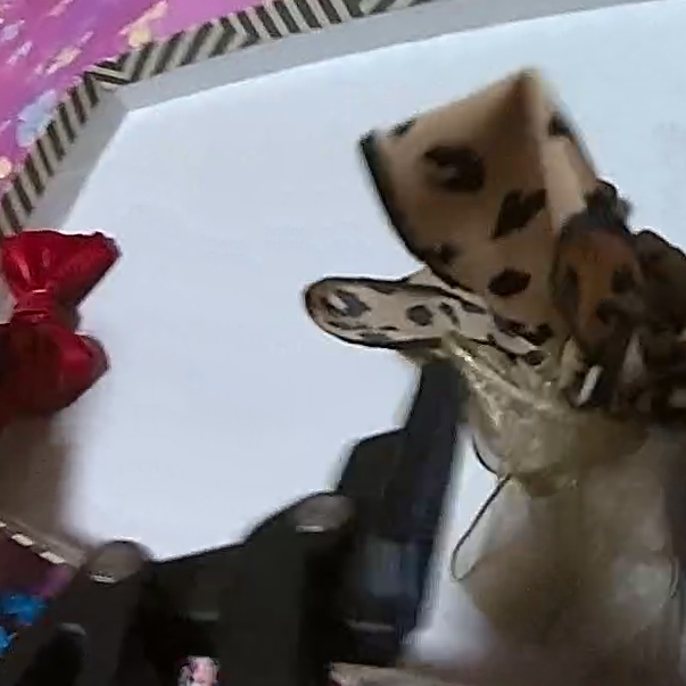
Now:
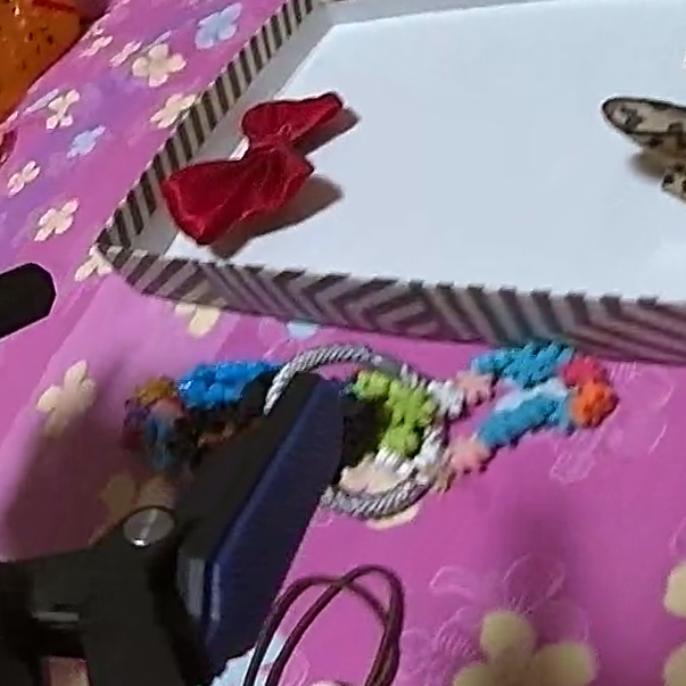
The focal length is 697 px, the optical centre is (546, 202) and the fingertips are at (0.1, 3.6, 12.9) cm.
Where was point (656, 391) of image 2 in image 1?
out of view
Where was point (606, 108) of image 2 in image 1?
[316, 292]
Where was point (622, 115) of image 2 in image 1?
[341, 300]
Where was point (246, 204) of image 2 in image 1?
[14, 387]
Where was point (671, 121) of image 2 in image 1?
[410, 304]
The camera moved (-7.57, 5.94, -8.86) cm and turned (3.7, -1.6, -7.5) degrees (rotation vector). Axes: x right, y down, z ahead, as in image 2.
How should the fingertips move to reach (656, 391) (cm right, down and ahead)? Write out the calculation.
Match in image 1: out of view, so can't triangulate
Estimated depth: about 20.5 cm
Right of the camera: about 3.4 cm
Down from the camera: about 5.8 cm
Offset = (right, down, depth) - fingertips = (3.4, 5.8, 20.5) - (0.1, 3.6, 12.9) = (3.3, 2.2, 7.6) cm
Between the fingers? no
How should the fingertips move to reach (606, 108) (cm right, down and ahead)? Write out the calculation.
Match in image 1: (316, 292)
Lens distortion: small
Without the rotation = (316, 292) rotated by (-3.7, 1.6, 7.5) degrees = (323, 307)
Shift in x = 323 - 606 = -283 px
Pixels from centre = 323 - 546 = -223 px
Depth = (focal length * move right - pixels from centre * move ahead) / shift = (697 * (-7.57) - (-223) * (-8.86)) / (-283) = (-5276.29 - 1975.78) / (-283) = -7252.07 / (-283) = 25.6 cm
Right of the camera = (x - centre x) * depth / focal length = (606 - 546) * 25.6 / 697 = 2.2 cm
Down from the camera = (y - centre y) * depth / focal length = (108 - 202) * 25.6 / 697 = -3.5 cm
Offset = (right, down, depth) - fingertips = (2.2, -3.5, 25.6) - (0.1, 3.6, 12.9) = (2.1, -7.1, 12.7) cm
Between the fingers? no
